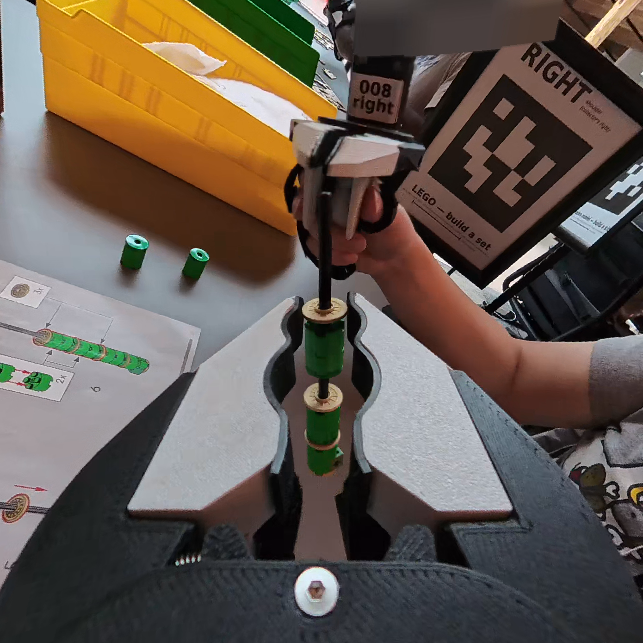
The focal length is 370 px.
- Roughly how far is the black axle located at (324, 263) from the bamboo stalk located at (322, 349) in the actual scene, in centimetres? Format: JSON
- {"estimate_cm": 3.1}
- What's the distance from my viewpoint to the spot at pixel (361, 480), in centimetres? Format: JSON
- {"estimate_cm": 7.1}
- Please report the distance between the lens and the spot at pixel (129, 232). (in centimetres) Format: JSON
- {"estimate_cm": 32.2}
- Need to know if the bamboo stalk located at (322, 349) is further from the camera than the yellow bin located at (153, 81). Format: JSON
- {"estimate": false}
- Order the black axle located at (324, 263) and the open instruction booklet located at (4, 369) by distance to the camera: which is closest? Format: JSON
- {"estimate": "black axle"}
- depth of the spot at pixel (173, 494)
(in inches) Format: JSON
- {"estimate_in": 2.6}
